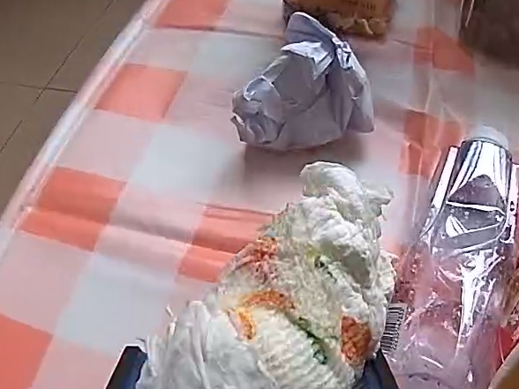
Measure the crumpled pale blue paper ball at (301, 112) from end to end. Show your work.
Physical span ≈ 8.2 cm
Edges: (274, 151), (349, 47)
Span in pixels = sqrt((349 - 274)^2 + (151 - 47)^2) = 128 px
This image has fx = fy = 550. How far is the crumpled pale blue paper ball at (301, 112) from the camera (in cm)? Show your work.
Distance from the camera = focal length * physical span / span in pixels = 550 * 8.2 / 128 = 35.2 cm
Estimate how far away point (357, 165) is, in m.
0.349
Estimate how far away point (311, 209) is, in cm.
11.8
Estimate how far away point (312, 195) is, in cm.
12.5
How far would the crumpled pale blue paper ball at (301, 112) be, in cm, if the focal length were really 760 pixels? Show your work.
Distance from the camera = focal length * physical span / span in pixels = 760 * 8.2 / 128 = 48.7 cm
